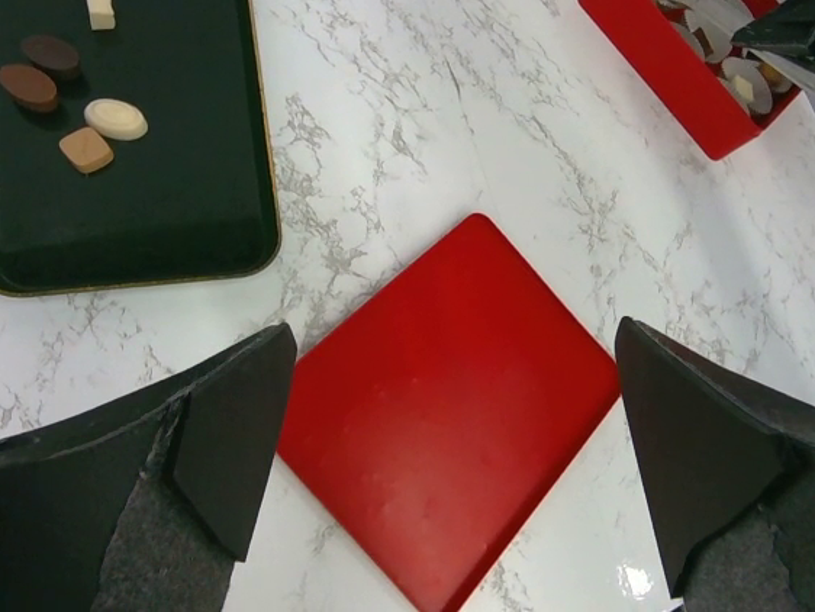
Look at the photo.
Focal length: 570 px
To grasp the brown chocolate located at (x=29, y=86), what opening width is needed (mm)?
~26mm.
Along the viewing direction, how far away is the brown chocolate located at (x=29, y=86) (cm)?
~37.5cm.
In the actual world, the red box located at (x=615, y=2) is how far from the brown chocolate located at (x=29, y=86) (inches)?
~21.0in.
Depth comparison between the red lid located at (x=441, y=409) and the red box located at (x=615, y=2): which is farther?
The red box.
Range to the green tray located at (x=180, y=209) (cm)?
~40.5cm.
